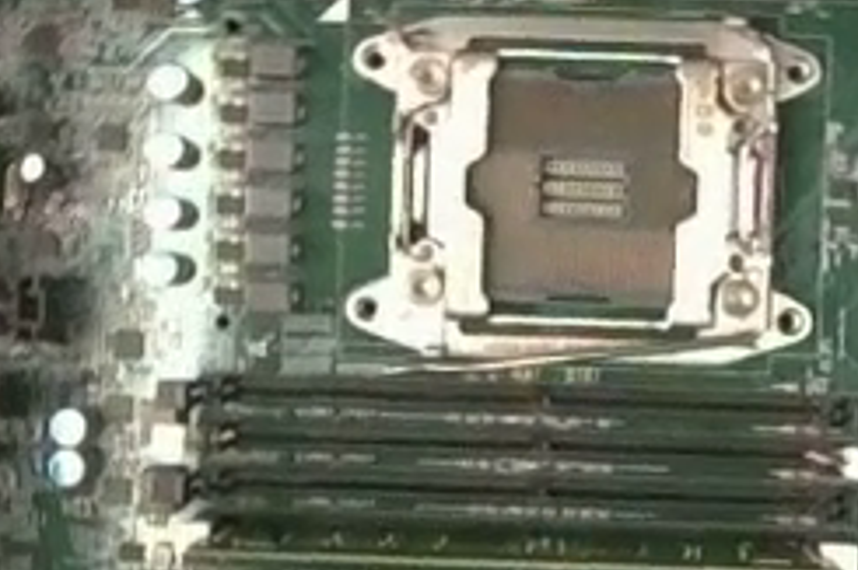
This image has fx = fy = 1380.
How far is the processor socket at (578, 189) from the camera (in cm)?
30.7
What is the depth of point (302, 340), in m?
0.31
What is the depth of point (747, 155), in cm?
30.6
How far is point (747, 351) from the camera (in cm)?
31.1
